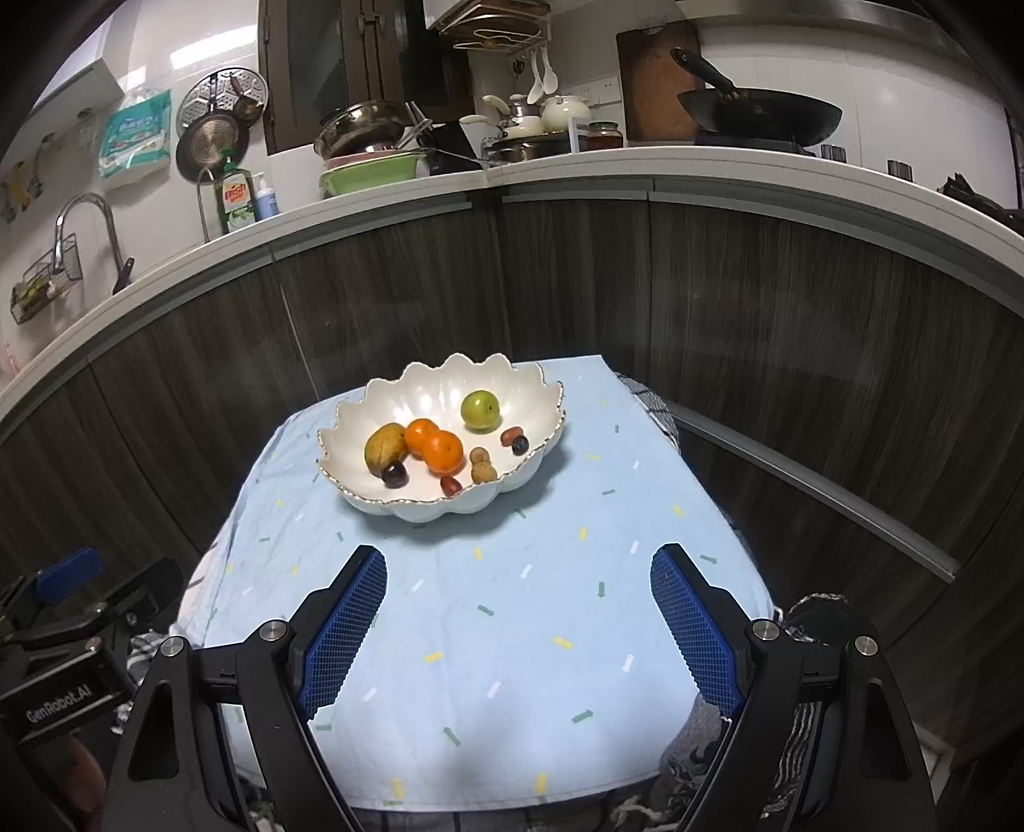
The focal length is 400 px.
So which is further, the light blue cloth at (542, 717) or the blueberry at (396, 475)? the blueberry
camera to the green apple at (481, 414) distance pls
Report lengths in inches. approx. 18.6 inches
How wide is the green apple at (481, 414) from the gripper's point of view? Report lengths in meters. approx. 0.047 meters
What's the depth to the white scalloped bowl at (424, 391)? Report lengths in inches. approx. 21.1 inches
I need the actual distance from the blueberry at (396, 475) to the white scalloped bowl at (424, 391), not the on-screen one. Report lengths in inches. approx. 6.3 inches
